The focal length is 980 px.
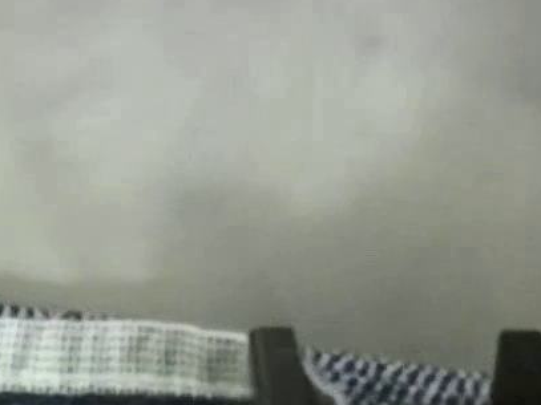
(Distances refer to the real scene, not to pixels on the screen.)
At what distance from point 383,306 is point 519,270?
29mm

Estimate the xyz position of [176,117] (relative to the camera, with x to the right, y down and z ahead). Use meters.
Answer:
(-0.020, -0.018, 0.210)

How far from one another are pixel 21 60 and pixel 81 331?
6.3 centimetres

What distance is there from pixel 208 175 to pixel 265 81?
0.023m

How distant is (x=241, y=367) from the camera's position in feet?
0.606

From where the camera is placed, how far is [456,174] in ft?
0.677

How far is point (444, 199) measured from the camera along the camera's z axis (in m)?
0.206

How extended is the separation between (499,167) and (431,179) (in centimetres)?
1.4

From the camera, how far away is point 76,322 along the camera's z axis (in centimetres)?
19.0

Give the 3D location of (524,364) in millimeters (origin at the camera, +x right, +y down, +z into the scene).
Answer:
(41, 26, 158)

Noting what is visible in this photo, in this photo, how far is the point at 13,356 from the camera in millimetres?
190

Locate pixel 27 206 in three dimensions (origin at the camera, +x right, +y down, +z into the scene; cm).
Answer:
(-5.3, 0.1, 21.0)

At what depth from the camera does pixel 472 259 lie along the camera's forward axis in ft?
0.672

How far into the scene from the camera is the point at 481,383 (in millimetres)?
182

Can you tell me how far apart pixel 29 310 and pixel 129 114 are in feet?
0.155

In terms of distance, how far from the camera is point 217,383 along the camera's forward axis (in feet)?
0.607

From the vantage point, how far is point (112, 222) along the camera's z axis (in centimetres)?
20.9

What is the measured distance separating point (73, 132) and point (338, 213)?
2.35 inches
